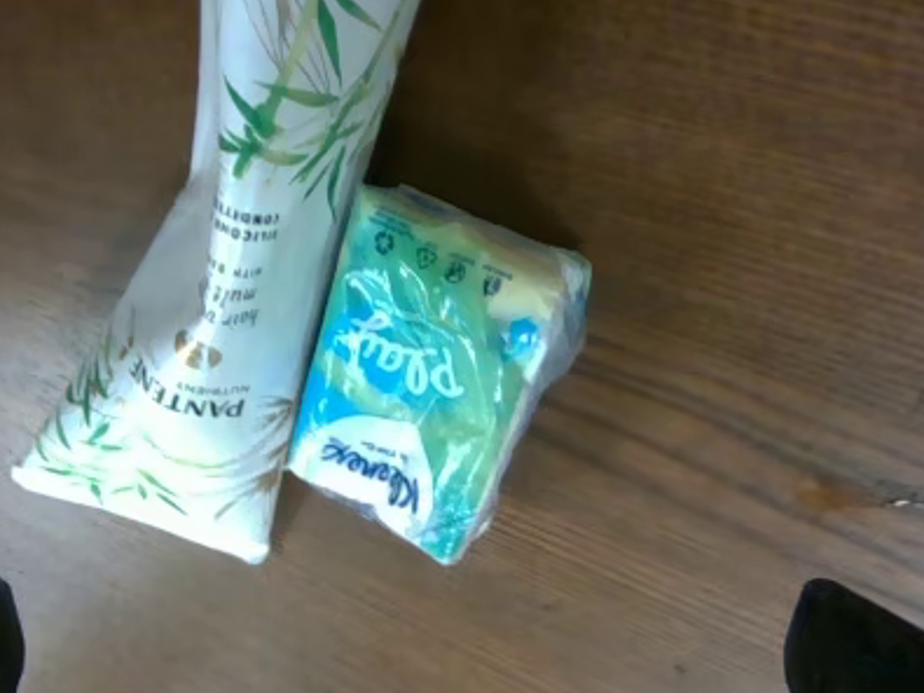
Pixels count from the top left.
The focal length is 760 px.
(1) Compute the lateral displacement of the pale green packet at pixel <450, 338> from the center of the fingertips.
Solution: 0.011 m to the right
(2) Is the white pouch at pixel <162, 441> rightward of where the gripper currently is? Answer yes or no.
Solution: no
(3) how far ahead along the gripper direction is the pale green packet at pixel <450, 338>
Solution: 0.071 m
(4) would 0.2 m of forward travel leave the gripper short of the white pouch at pixel <162, 441>
Answer yes or no.
Solution: no
(5) Please tell me how far I should go up or down in the end effector's frame to center on the pale green packet at pixel <450, 338>.
Solution: 0.007 m up
